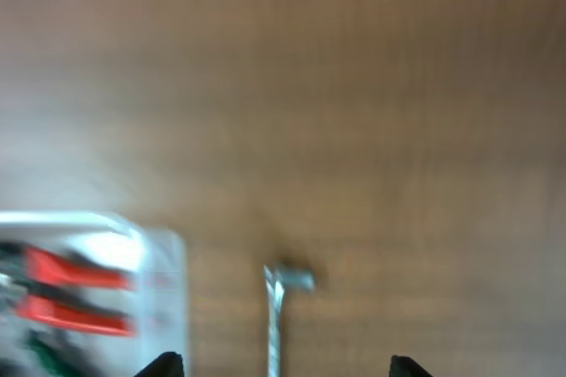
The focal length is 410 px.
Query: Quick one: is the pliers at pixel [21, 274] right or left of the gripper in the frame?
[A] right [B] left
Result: [B] left
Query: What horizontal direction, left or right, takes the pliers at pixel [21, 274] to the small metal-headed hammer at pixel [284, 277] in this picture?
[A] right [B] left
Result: [A] right
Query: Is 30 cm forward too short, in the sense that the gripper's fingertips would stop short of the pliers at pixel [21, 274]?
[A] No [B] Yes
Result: [A] No
